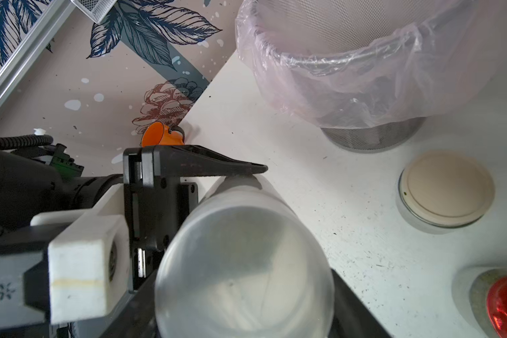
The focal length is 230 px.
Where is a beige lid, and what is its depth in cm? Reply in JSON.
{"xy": [447, 189], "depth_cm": 25.1}
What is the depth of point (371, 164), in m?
0.403
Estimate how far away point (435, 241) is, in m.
0.326
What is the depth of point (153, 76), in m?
0.667
